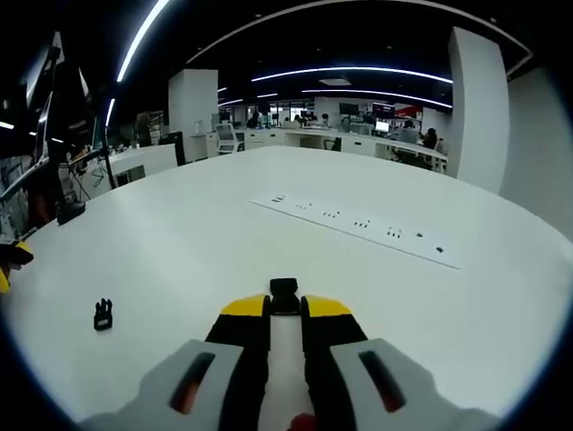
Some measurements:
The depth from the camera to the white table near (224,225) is 24 centimetres.
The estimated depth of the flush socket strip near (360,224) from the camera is 23 centimetres.
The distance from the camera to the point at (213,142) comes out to 338 centimetres.
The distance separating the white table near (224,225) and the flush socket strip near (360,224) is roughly 17 centimetres.
